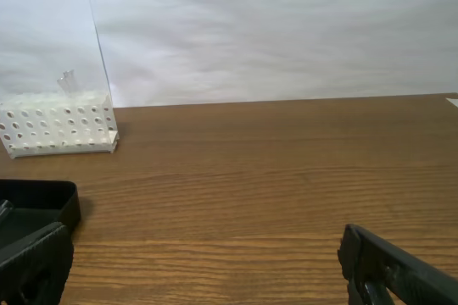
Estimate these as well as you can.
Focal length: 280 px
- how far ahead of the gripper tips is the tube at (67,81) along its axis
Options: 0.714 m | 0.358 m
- 0.358 m
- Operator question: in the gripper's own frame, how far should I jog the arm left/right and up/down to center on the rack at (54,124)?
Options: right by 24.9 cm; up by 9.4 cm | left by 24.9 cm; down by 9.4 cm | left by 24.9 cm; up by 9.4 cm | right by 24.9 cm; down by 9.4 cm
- left by 24.9 cm; down by 9.4 cm
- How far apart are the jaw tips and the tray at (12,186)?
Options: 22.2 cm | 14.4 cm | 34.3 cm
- 34.3 cm
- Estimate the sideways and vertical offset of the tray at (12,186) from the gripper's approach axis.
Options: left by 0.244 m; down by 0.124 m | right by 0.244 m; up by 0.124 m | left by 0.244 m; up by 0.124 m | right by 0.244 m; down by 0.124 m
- left by 0.244 m; down by 0.124 m
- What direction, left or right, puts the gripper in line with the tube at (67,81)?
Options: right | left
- left
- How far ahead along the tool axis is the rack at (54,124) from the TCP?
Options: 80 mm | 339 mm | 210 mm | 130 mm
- 339 mm
